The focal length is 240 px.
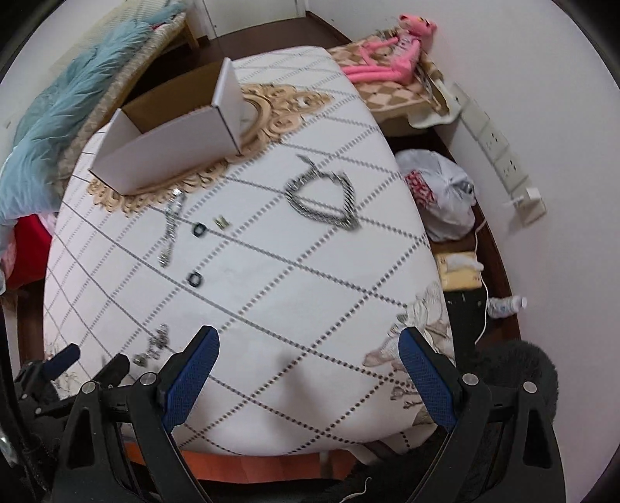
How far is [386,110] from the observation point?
0.53m

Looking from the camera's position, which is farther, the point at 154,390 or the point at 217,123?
the point at 217,123

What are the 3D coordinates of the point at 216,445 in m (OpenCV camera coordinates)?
(-0.079, 0.158, 0.150)

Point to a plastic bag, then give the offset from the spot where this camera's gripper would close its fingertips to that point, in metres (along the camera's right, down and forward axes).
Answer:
(438, 194), offset (0.300, -0.198, 0.353)

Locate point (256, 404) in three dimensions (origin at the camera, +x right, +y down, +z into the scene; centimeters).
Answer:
(-4.1, 11.0, 16.1)

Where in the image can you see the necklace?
(326,197)

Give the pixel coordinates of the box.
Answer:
(171, 143)

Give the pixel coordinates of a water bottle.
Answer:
[505, 305]

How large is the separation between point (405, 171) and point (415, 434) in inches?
23.24

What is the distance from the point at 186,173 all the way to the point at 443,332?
299 millimetres

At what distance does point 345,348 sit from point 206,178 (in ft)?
0.70

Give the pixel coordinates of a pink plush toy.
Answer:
(395, 50)

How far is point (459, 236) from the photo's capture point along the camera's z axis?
1.935 ft

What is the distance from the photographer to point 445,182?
0.49 m

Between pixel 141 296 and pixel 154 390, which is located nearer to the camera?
pixel 154 390

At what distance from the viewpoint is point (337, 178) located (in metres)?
0.21

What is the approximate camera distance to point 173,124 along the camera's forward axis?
0.546 feet

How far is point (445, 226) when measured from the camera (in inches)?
21.99

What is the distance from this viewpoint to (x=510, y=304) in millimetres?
431

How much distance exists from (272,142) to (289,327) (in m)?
0.19

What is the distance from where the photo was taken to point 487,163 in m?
0.47

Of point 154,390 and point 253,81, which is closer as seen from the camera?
point 154,390
